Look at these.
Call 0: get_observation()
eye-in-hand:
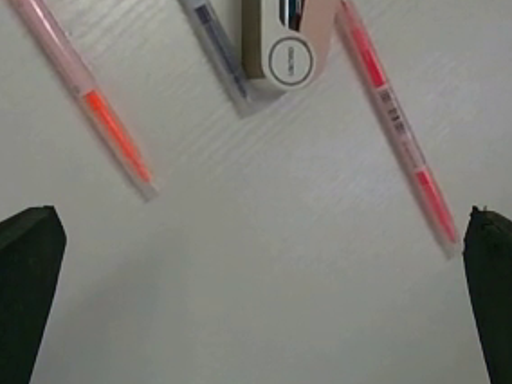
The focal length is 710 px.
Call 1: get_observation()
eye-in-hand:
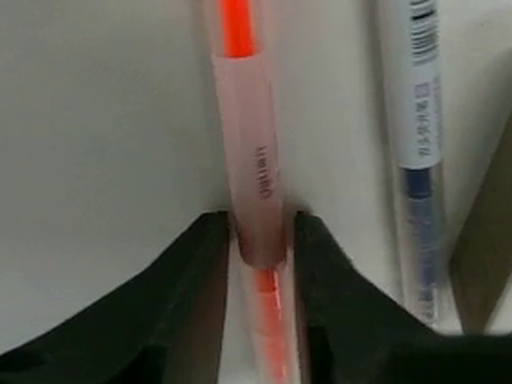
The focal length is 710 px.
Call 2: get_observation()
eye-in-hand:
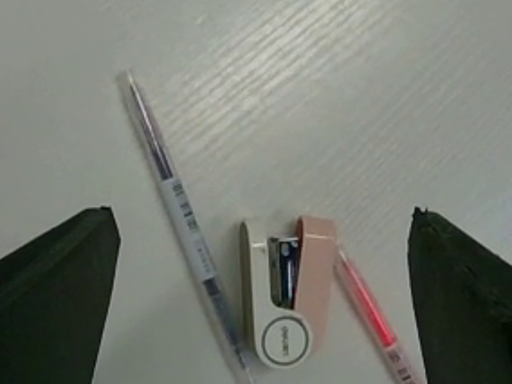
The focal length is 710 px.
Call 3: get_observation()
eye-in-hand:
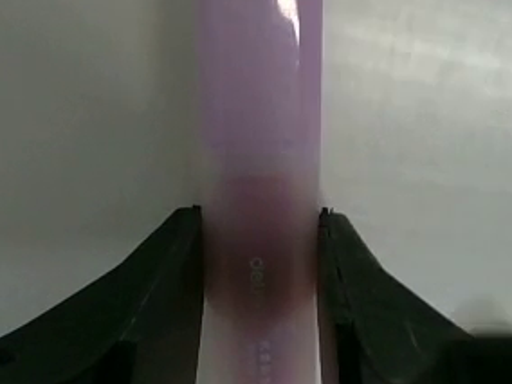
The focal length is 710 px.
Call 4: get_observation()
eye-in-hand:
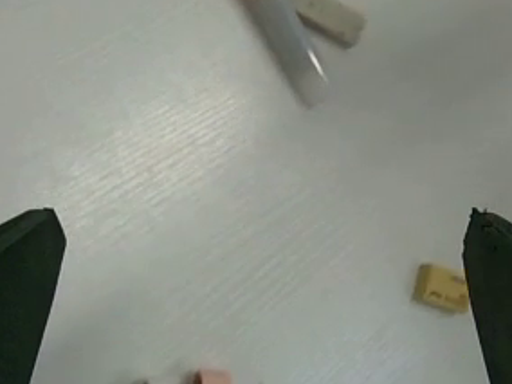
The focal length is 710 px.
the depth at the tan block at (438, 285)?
41.7 centimeters.
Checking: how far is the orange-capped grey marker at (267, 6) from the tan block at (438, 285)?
19.0 centimeters.
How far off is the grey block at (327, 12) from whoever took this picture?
40.9 centimeters.
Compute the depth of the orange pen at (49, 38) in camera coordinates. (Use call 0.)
28.6 centimeters.
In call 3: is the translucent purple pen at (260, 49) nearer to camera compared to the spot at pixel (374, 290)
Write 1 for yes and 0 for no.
0
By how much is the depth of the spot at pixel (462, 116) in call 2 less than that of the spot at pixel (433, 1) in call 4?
10.0 centimeters.
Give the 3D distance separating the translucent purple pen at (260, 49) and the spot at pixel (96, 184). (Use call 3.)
4.8 centimeters.
